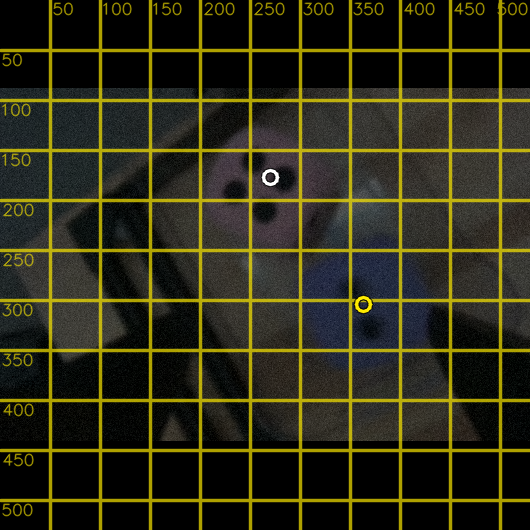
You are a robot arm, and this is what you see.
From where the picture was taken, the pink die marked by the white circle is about 215 mm away.
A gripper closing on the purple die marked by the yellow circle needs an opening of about 85 mm.
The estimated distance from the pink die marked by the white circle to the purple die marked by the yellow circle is 105 mm.
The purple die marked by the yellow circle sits 206 mm from the camera.
